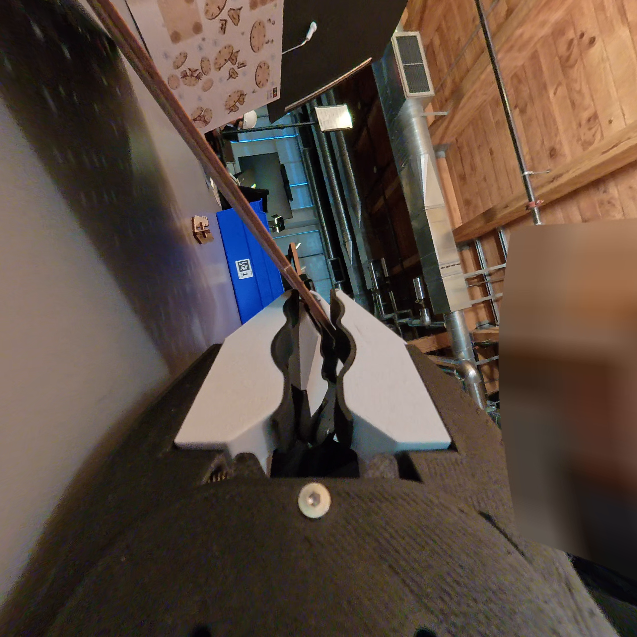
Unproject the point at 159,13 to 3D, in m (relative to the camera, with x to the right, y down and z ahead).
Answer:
(-0.152, -0.292, 0.256)

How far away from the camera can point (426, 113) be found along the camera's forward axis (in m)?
2.816

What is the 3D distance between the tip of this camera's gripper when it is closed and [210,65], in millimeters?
369

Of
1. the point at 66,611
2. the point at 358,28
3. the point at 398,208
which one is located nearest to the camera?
the point at 66,611

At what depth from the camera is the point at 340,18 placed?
407mm

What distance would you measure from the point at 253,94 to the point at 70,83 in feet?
1.257

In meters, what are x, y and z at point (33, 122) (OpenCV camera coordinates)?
(-0.089, -0.061, 0.084)

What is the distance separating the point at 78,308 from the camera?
0.084m

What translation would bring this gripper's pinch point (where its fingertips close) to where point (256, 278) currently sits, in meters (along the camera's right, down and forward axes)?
(-0.133, -0.071, 0.421)

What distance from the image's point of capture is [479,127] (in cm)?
292.4

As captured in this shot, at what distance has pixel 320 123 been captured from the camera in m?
2.432

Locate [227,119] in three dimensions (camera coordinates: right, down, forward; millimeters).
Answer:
(-144, -313, 421)

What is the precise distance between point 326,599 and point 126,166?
20.3 centimetres

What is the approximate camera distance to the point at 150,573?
0.136ft

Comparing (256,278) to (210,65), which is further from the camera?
(256,278)

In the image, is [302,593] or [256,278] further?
[256,278]

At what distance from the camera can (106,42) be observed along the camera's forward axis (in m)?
0.168

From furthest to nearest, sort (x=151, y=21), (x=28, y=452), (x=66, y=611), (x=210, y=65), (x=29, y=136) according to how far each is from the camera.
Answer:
(x=210, y=65)
(x=151, y=21)
(x=29, y=136)
(x=28, y=452)
(x=66, y=611)

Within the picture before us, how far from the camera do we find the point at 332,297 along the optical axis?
0.129m

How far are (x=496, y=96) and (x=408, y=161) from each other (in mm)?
982

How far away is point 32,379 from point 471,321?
3.964m

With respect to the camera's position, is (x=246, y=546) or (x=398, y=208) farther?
(x=398, y=208)

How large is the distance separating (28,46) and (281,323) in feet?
0.411

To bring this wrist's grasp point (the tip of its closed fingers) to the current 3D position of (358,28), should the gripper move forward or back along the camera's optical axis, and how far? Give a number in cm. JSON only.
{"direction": "forward", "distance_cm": 29.7}

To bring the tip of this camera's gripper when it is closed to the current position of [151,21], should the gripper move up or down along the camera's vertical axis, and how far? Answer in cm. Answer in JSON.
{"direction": "up", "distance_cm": 27.2}

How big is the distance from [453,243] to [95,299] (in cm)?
329.0

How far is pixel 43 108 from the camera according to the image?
0.295 ft
